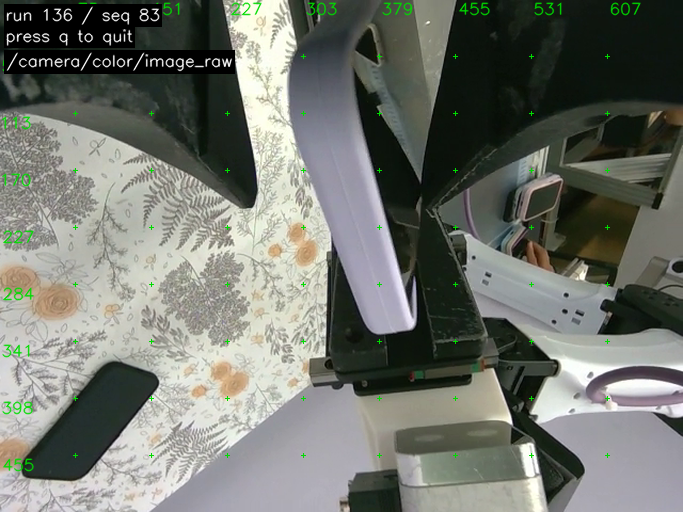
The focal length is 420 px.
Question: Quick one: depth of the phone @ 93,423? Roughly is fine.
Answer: 47 centimeters.

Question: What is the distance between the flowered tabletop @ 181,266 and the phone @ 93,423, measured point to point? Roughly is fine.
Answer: 21 centimeters.

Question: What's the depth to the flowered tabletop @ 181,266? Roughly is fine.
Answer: 48 centimeters.

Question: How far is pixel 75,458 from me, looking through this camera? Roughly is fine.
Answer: 48 centimeters.

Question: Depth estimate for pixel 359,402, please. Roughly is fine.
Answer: 18 centimeters.

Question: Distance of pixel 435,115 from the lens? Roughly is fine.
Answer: 13 centimeters.

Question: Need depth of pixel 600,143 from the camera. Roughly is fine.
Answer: 266 centimeters.

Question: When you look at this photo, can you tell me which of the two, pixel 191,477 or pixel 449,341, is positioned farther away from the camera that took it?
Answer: Pixel 191,477.

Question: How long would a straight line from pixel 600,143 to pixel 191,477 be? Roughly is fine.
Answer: 297 centimeters.

